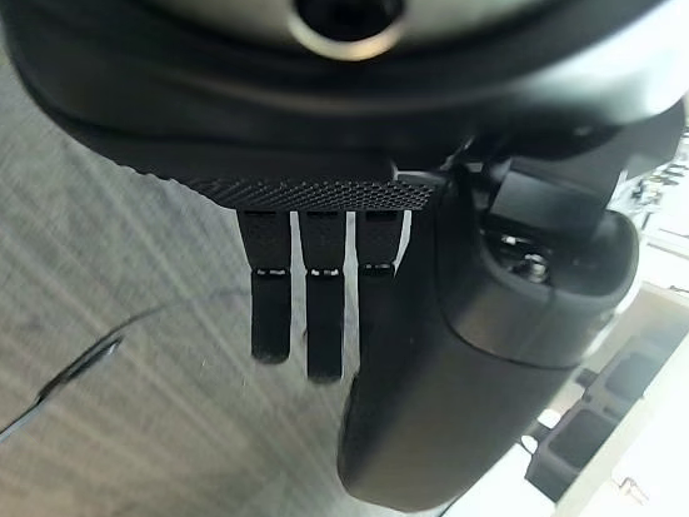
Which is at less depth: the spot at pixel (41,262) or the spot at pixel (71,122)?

The spot at pixel (71,122).

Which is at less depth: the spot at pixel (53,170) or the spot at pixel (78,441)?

The spot at pixel (53,170).

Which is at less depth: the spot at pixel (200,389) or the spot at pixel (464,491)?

The spot at pixel (464,491).

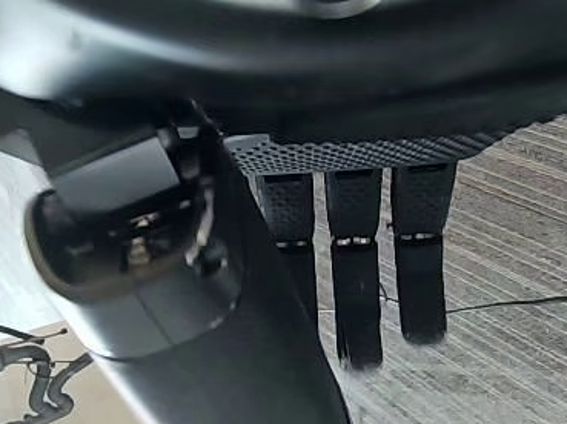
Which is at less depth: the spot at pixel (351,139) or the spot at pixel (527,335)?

The spot at pixel (351,139).

